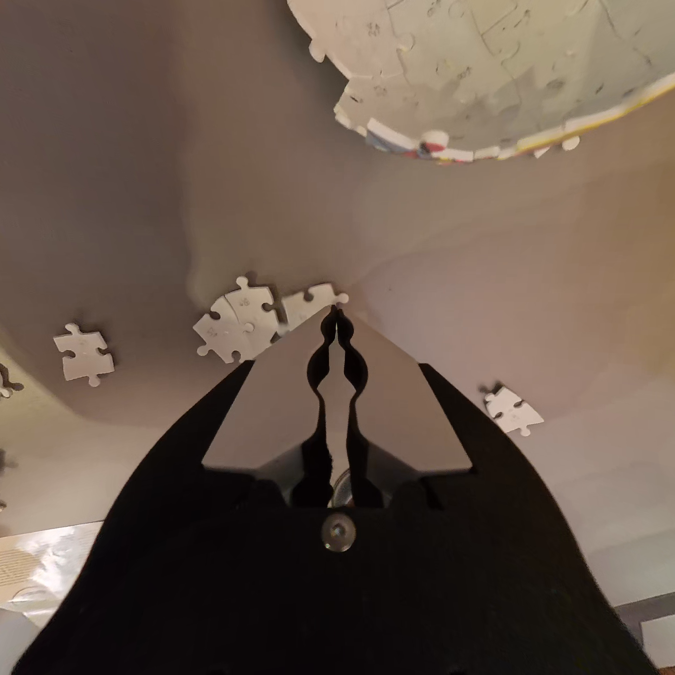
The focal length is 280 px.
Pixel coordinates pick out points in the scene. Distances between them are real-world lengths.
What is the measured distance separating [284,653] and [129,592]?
25 mm

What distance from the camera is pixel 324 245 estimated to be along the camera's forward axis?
14.3cm

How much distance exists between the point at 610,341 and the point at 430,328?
10.7 centimetres

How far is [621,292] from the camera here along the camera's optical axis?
6.06 inches

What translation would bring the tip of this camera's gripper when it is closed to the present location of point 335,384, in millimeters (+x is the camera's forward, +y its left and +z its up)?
(24, 2, -44)

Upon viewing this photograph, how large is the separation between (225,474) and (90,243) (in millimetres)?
146

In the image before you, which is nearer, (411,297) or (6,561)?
(411,297)

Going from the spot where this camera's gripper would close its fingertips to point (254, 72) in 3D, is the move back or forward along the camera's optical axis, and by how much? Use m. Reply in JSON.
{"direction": "back", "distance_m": 0.037}

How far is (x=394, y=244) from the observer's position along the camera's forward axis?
14.3cm

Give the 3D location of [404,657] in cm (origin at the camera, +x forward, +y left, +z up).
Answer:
(3.7, -0.9, -4.2)

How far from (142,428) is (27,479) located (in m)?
0.10

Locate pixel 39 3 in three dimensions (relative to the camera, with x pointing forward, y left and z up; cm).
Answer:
(10.5, 11.1, 12.4)

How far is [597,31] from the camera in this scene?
81 millimetres

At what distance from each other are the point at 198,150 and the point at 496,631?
0.566ft

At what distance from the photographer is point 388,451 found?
6.7 cm

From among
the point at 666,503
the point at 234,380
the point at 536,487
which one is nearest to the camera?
the point at 536,487

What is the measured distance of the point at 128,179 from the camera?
0.13 metres

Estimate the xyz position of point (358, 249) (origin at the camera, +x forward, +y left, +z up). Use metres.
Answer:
(0.144, -0.011, 0.045)

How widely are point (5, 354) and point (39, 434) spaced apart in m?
0.06

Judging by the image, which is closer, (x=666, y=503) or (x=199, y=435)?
(x=199, y=435)

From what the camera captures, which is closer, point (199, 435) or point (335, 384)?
point (199, 435)

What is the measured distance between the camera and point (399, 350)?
0.10 meters

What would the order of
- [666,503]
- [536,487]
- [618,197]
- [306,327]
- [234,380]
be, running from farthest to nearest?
[666,503]
[618,197]
[306,327]
[234,380]
[536,487]

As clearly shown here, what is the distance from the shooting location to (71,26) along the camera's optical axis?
108mm

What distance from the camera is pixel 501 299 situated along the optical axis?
155 millimetres

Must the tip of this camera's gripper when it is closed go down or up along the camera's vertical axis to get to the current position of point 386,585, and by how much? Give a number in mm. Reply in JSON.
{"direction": "down", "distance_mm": 53}

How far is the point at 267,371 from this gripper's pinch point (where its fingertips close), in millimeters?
70
